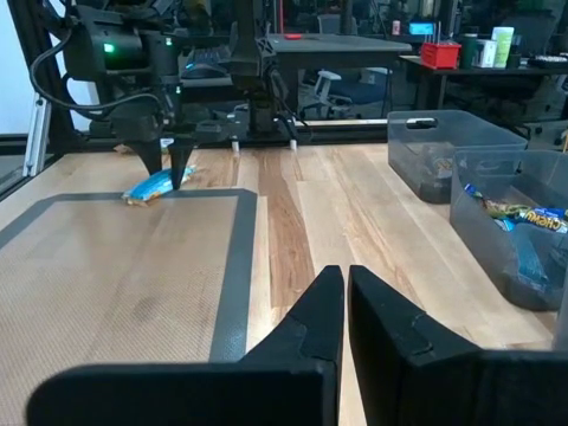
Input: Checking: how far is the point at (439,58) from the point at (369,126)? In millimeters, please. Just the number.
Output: 1730
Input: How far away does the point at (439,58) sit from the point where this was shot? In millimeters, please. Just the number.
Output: 2187
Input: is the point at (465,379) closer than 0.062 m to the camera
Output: Yes.
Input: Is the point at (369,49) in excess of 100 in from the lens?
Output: No.
